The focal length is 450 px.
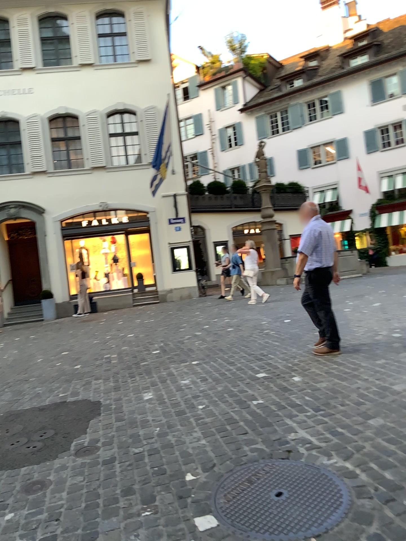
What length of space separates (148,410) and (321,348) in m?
2.00

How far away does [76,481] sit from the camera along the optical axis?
8.87 ft

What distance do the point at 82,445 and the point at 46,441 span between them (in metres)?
0.36

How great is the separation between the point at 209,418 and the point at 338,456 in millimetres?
1075

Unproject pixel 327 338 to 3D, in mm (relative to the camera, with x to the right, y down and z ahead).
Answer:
(1315, 770, 4691)

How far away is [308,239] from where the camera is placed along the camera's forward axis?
466cm

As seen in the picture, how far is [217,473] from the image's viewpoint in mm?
2602

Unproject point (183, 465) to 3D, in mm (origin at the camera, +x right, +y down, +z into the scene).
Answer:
(-110, 1222, 2734)

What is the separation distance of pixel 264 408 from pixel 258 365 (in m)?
1.19

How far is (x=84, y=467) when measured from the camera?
9.43ft

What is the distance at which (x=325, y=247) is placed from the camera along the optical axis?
4672 mm

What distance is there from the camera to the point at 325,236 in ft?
15.3

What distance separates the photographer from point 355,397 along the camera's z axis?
348 centimetres

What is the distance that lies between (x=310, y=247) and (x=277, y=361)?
126 cm

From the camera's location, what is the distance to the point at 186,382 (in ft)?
14.4

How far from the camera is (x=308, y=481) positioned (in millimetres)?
2426

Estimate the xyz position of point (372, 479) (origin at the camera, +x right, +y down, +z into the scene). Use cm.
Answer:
(90, 114, 237)
